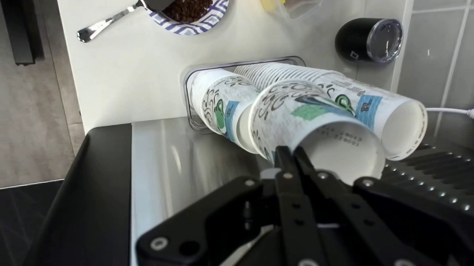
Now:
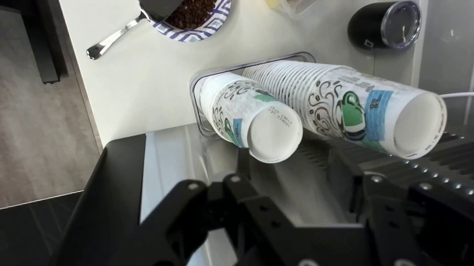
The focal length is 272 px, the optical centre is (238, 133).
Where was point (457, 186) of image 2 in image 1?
[431, 188]
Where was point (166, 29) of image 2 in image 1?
[163, 20]
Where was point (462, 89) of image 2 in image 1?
[435, 104]
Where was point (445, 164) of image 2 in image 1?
[420, 169]
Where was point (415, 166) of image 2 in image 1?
[394, 169]
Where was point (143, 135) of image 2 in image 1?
[129, 124]
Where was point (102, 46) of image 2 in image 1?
[92, 31]
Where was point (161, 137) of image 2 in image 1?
[148, 128]
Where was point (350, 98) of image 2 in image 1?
[342, 101]
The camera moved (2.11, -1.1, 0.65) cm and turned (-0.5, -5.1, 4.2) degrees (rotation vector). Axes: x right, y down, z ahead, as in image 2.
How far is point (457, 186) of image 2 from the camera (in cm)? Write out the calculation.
Same point in image 1: (431, 188)
Lens distortion: small
With the camera's turn undone = (431, 188) rotated by (0.5, 5.1, -4.2) degrees = (473, 173)
Shift in x = 473 - 457 = 16 px
Pixels from centre = 473 - 238 = 235 px
Depth = (focal length * move right - pixels from centre * move ahead) / shift = (272 * 2.11 - 235 * 0.65) / 16 = (573.92 - 152.75) / 16 = 421.17 / 16 = 26.3 cm
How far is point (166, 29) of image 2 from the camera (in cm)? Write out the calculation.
Same point in image 1: (163, 20)
Lens distortion: small
With the camera's turn undone = (163, 20) rotated by (0.5, 5.1, -4.2) degrees = (180, 24)
Shift in x = 180 - 166 = 14 px
Pixels from centre = 180 - 238 = -58 px
Depth = (focal length * move right - pixels from centre * move ahead) / shift = (272 * 2.11 - (-58) * 0.65) / 14 = (573.92 - (-37.7)) / 14 = 611.62 / 14 = 43.7 cm
